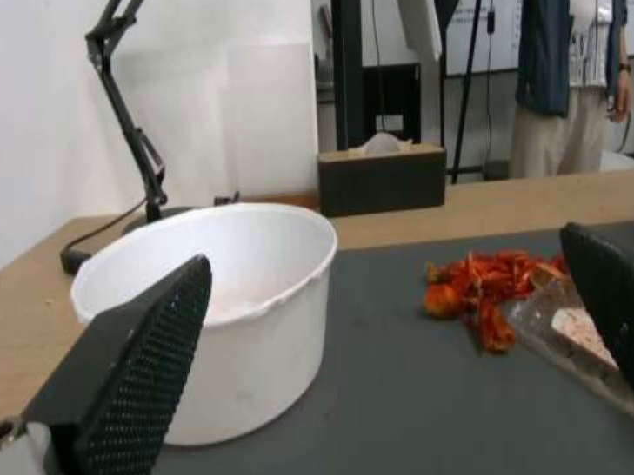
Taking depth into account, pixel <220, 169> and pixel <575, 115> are 1389 millimetres apart.
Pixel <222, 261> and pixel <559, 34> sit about 1435 millimetres from each other.
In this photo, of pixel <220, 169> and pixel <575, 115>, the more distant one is pixel <575, 115>.
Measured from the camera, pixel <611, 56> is 1455 millimetres away.
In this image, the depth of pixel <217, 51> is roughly 795 millimetres.
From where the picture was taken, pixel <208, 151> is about 843 millimetres away.
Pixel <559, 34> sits 1407 millimetres from the camera.
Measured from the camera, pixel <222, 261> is 504 millimetres away.
